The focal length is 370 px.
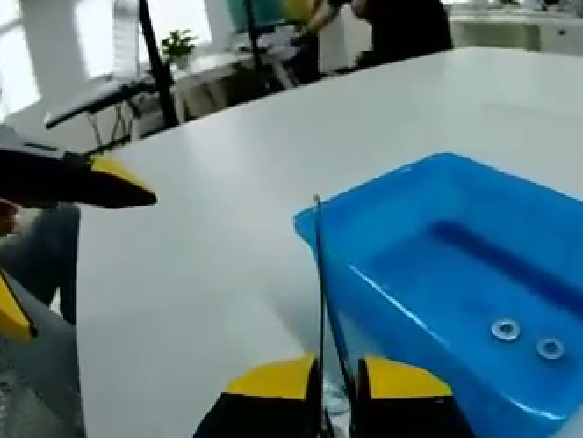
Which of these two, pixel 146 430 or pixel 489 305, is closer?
pixel 146 430

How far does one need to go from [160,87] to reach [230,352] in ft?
2.84

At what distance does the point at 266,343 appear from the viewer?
7.90 inches

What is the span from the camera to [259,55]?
1.78m

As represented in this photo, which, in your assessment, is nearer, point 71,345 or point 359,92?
point 71,345

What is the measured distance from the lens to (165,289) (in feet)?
0.86

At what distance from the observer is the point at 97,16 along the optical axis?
3.17 m

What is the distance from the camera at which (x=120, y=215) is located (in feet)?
1.29

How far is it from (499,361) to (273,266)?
0.534 feet

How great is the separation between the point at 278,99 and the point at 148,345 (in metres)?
0.63

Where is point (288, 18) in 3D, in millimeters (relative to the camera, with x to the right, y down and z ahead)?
(-35, -1022, 1711)

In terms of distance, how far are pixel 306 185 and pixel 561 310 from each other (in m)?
0.26

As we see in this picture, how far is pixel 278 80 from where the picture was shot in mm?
2262

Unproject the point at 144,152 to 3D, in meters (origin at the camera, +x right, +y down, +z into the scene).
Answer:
(-0.260, -0.110, 0.609)

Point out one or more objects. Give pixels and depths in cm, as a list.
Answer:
- blue container [568,227]: 15.8 cm
- tweezers [339,424]: 14.8 cm

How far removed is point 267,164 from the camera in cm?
43.5

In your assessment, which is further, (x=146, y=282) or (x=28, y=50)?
(x=28, y=50)

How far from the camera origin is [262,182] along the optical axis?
0.39 m
